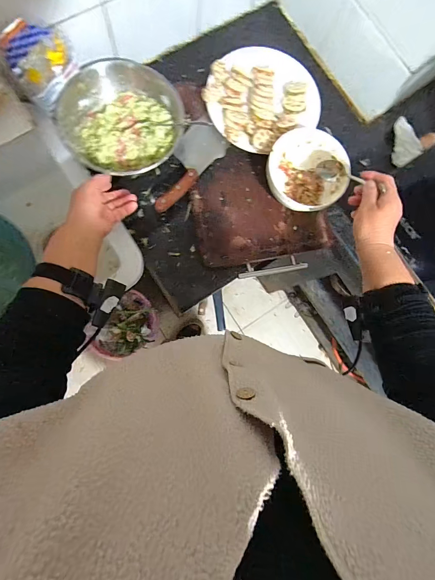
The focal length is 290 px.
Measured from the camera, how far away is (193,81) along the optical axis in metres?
0.619

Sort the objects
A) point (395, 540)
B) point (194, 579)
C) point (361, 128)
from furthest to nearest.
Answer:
1. point (361, 128)
2. point (395, 540)
3. point (194, 579)

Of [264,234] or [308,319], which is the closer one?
[264,234]

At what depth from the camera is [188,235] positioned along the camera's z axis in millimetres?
598

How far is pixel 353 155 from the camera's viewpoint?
0.684 metres

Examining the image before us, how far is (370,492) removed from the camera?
0.592ft

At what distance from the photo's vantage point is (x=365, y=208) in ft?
1.408

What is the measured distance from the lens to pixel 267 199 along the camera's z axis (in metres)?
0.603

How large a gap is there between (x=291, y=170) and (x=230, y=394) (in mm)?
509

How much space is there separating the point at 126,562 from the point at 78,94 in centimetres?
67.4

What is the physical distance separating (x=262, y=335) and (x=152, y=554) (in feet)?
4.122

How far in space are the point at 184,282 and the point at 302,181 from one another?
314 mm

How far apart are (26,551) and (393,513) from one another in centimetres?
19.1

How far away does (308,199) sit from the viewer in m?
0.587

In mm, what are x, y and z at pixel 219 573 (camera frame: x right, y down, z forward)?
(1, 122, 125)

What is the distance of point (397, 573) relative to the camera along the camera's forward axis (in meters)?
0.140

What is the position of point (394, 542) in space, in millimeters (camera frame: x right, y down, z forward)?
(93, 133, 153)

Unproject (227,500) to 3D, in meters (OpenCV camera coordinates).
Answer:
(0.005, 0.109, 0.151)

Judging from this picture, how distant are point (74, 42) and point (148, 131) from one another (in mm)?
174

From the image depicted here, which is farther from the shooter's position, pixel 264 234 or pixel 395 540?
pixel 264 234

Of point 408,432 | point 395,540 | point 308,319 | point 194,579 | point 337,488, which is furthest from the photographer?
point 308,319

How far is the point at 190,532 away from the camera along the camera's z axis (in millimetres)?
141
